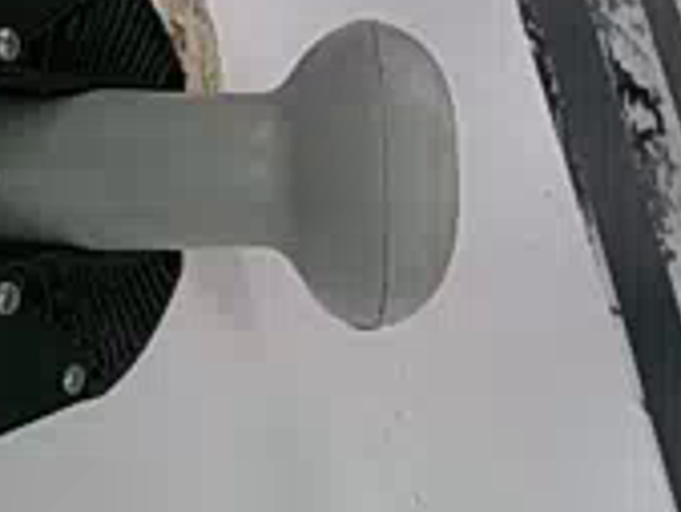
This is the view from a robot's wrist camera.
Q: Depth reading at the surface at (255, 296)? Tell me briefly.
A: Estimated at 0.37 meters.
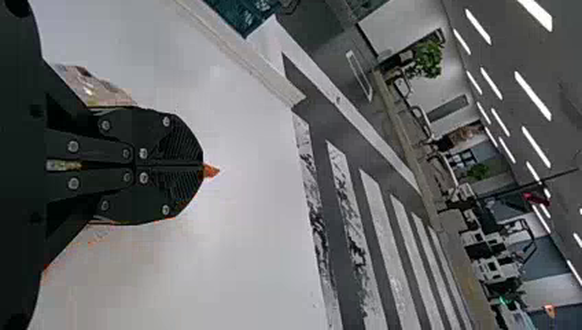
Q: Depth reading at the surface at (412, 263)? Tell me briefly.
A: Estimated at 3.70 meters.
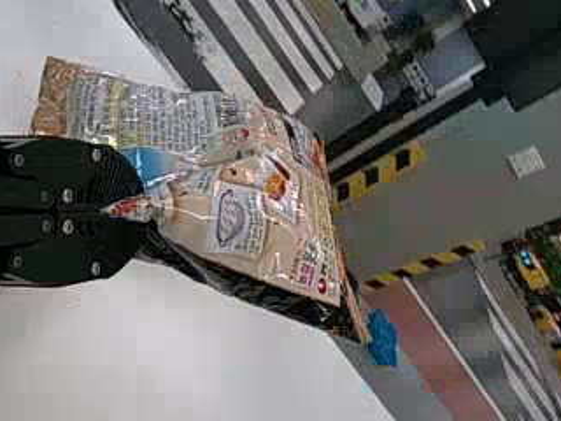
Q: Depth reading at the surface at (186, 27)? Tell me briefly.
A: Estimated at 2.34 meters.
